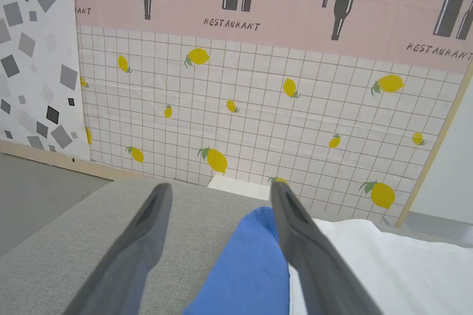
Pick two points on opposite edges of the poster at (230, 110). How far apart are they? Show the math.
Actual span: about 129.1 cm
Edge pixels: (84, 110), (449, 110)
Span in pixels = 449 - 84 = 365 px
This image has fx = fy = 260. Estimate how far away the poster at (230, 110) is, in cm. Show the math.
Depth = focal length * actual span / span in pixels = 260 * 129.1 / 365 = 92.0 cm
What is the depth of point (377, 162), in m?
0.841
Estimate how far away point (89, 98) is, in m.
1.043
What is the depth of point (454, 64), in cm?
68.5
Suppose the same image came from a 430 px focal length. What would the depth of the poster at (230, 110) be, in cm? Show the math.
Depth = focal length * actual span / span in pixels = 430 * 129.1 / 365 = 152.1 cm
